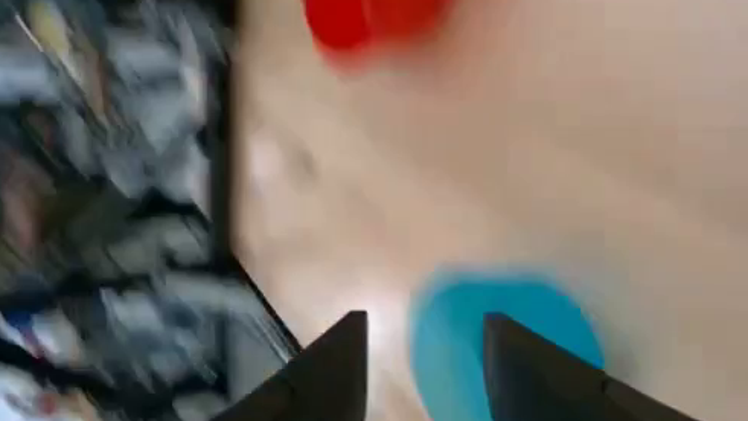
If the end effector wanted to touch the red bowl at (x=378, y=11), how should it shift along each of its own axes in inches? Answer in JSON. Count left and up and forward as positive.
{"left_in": 0.6, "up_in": 3.7, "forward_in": 11.1}
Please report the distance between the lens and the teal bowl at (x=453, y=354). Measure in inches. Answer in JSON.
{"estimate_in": 12.1}
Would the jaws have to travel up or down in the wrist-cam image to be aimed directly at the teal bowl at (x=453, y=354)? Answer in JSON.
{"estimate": "down"}
